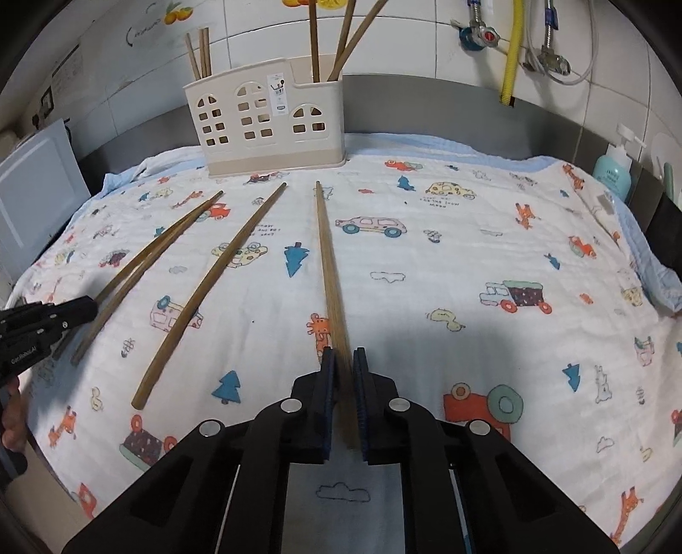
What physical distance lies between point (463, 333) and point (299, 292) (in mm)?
101

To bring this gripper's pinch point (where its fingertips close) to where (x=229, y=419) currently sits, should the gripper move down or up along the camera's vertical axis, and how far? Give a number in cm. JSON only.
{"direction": "down", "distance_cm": 2.7}

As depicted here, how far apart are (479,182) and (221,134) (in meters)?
0.32

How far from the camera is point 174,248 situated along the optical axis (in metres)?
0.21

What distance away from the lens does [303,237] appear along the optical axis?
0.20m

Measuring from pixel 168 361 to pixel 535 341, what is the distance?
22.2cm

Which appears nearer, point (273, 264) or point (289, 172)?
point (273, 264)

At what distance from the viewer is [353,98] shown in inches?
12.68

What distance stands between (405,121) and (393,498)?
0.44 metres

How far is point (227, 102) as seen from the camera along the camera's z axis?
22.6 centimetres

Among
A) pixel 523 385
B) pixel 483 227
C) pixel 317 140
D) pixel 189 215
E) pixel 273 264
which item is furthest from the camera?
pixel 317 140

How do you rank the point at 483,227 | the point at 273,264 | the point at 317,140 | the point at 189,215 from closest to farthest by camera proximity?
the point at 273,264 < the point at 483,227 < the point at 189,215 < the point at 317,140

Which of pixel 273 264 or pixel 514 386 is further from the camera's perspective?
pixel 273 264

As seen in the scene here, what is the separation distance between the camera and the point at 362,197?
0.23 meters

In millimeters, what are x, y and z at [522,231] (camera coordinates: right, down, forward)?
(167, -54, 195)

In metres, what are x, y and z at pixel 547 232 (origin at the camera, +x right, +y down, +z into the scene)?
(0.205, -0.057, 0.196)

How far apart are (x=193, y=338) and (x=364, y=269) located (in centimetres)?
11.8

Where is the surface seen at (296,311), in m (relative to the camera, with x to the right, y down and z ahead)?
(-0.026, 0.013, 0.151)

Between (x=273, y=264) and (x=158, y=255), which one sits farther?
(x=158, y=255)

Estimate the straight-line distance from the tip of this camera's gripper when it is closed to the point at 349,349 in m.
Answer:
0.008

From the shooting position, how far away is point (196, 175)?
1.068ft

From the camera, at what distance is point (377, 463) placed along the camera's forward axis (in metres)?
0.07

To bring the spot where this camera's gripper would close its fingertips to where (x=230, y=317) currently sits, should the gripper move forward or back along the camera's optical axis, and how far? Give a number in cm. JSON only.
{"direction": "forward", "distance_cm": 2.1}

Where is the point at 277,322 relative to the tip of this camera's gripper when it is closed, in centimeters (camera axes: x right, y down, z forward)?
(-3.7, -1.8, 1.8)

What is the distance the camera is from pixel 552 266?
0.16 meters

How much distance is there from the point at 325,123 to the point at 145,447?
328 mm

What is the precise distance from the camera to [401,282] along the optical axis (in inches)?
6.41
